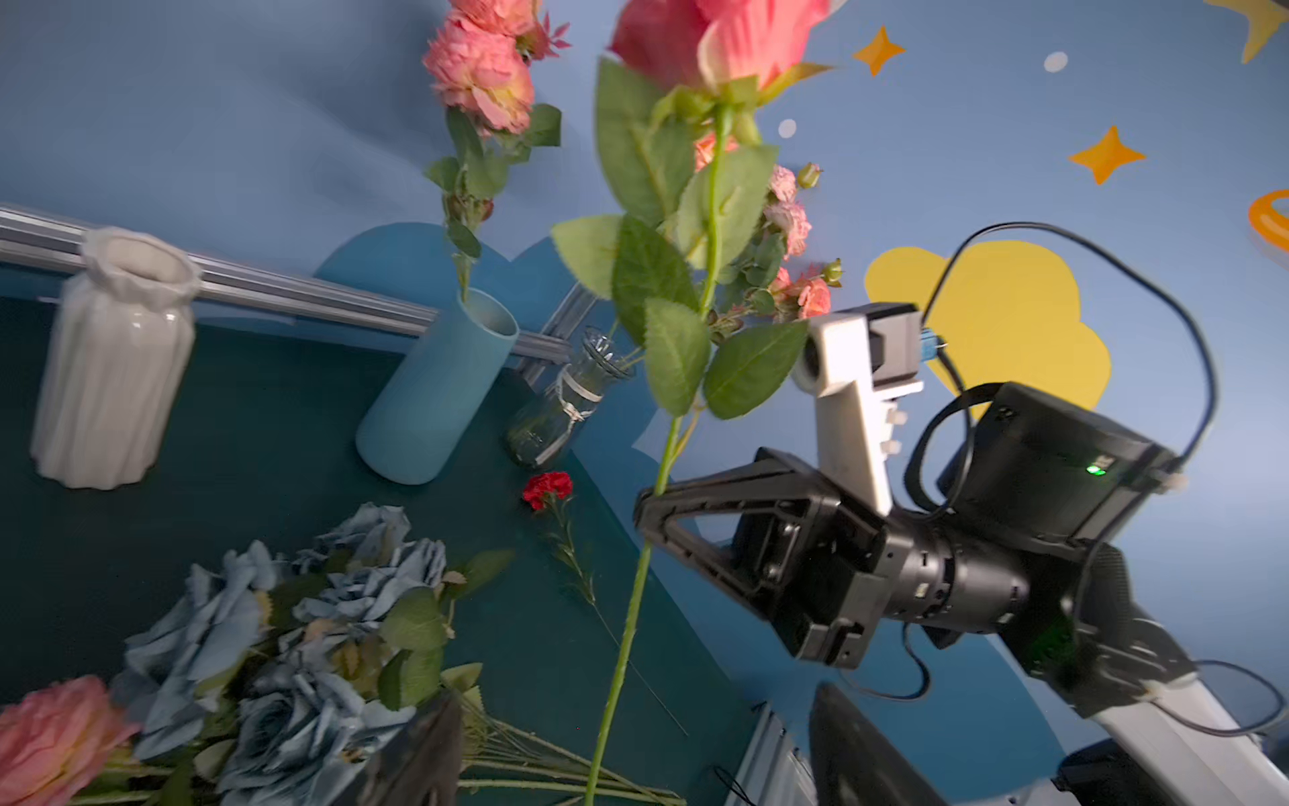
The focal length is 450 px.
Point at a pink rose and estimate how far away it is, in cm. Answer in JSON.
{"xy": [476, 65], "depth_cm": 30.5}
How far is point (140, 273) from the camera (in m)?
0.265
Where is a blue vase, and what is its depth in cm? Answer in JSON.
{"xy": [413, 424], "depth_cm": 46.5}
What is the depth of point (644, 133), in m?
0.178
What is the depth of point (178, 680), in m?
0.220
